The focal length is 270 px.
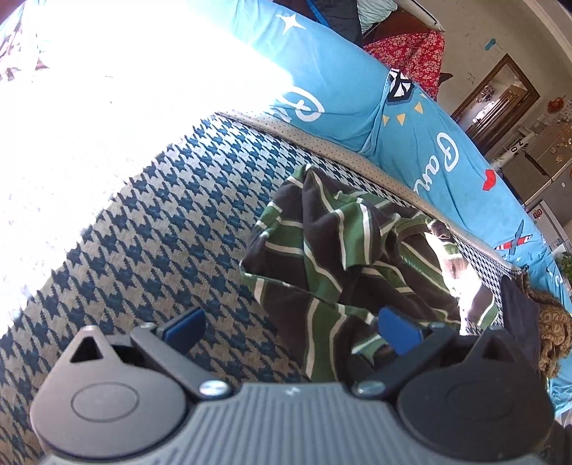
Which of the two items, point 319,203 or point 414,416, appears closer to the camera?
point 414,416

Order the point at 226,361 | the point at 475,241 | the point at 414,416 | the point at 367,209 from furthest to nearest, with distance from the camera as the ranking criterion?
the point at 475,241 > the point at 367,209 > the point at 226,361 > the point at 414,416

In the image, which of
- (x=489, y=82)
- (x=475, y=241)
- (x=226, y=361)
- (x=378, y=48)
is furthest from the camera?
(x=489, y=82)

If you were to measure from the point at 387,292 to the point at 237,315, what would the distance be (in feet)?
0.52

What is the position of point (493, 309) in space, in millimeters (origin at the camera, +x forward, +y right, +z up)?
(368, 360, -112)

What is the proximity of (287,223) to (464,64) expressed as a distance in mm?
4061

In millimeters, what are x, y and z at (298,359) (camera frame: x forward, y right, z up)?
(202, 5, -91)

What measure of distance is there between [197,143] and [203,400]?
285 mm

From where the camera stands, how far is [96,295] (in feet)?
0.50

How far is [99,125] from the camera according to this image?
217 millimetres

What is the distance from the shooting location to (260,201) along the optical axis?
28.0cm

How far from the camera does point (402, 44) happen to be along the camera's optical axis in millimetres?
897

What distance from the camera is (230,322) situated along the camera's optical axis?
19.8 cm

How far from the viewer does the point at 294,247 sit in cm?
26.3

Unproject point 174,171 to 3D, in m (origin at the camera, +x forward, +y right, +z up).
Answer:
(0.243, -0.118, 0.076)

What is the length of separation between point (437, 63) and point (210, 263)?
1.33 meters

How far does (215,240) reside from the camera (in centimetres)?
23.0

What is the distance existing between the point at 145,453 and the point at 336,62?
17.66 inches

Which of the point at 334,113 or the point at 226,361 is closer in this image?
the point at 226,361

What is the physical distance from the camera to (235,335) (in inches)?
7.62

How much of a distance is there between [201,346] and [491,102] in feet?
16.44

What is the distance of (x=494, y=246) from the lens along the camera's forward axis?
2.043 feet

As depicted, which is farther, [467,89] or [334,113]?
[467,89]
